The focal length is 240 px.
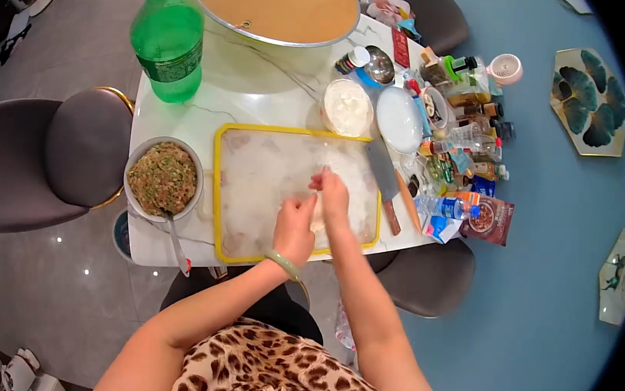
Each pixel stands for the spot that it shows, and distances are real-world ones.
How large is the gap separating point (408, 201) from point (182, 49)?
0.700 meters

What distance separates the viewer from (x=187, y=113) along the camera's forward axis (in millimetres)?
420

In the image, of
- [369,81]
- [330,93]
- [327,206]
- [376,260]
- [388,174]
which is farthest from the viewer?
[376,260]

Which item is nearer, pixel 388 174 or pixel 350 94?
pixel 350 94

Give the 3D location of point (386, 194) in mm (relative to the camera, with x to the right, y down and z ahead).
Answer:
(213, -3, 655)

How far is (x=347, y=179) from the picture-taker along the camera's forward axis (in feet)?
1.950

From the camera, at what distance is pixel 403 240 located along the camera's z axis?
2.361 ft

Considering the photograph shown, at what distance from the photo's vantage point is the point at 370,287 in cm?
32.7

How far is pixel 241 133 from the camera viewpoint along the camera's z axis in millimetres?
468

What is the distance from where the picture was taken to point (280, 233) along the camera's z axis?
0.392 m

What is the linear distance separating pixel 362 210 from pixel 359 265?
0.282m

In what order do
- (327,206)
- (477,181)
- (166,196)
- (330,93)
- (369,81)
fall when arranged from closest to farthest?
(166,196)
(327,206)
(330,93)
(369,81)
(477,181)

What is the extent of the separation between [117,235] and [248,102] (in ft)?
2.573

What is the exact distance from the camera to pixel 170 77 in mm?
268

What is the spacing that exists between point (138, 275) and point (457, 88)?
5.656ft

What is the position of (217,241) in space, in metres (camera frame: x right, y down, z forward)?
(-0.197, 0.096, 0.460)

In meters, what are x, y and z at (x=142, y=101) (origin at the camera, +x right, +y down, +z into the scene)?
(-0.358, -0.208, 0.378)

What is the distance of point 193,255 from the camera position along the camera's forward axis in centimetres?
45.1

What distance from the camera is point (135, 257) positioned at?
1.276ft

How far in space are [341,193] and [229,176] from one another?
0.227 meters

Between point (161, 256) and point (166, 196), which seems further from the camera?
point (161, 256)

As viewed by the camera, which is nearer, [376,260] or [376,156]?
[376,156]

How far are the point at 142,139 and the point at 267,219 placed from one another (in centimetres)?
32.9
